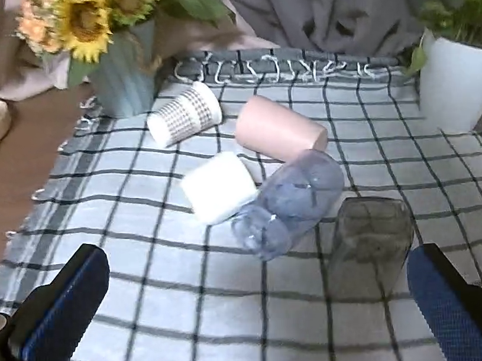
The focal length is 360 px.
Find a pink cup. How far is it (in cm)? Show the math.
Position in the image: (273, 130)
Edge pixels: (271, 156), (291, 110)
Size in pixels = √((291 − 271)² + (156 − 110)²) = 50 px
True size ≈ 6.5 cm
Depth = focal length × true size ÷ size in pixels = 360 × 6.5 ÷ 50 = 46.8 cm
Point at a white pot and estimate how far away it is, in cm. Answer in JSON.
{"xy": [457, 77], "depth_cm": 47.7}
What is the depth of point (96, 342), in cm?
27.6
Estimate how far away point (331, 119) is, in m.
0.574
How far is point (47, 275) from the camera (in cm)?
33.3
